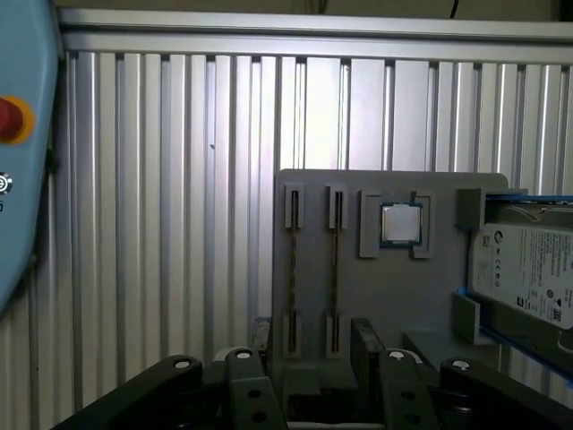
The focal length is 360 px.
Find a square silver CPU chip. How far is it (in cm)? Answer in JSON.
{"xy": [400, 228], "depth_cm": 30.0}
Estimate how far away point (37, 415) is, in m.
0.324
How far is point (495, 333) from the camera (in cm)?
27.2
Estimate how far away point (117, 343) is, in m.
0.320
